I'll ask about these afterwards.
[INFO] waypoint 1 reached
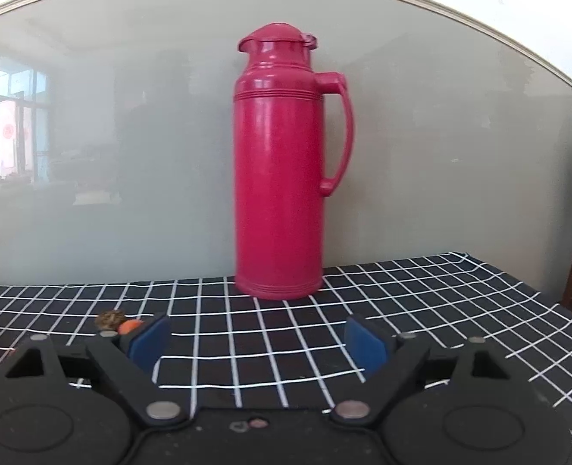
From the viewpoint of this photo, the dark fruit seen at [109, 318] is 321 mm away.
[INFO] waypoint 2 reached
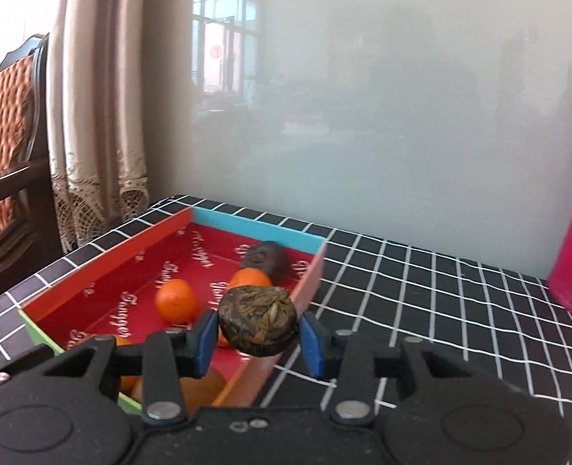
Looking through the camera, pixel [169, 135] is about 604 mm away.
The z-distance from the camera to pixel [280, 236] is 347 mm.
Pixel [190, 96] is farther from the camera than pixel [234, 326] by 441 mm.
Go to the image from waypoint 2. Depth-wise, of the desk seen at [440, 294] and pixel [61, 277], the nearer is pixel [61, 277].
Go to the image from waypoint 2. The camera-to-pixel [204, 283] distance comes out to 332 mm.
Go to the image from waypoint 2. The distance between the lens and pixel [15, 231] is 557 mm.
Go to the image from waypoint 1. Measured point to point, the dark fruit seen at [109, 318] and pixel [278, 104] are 335 mm apart.
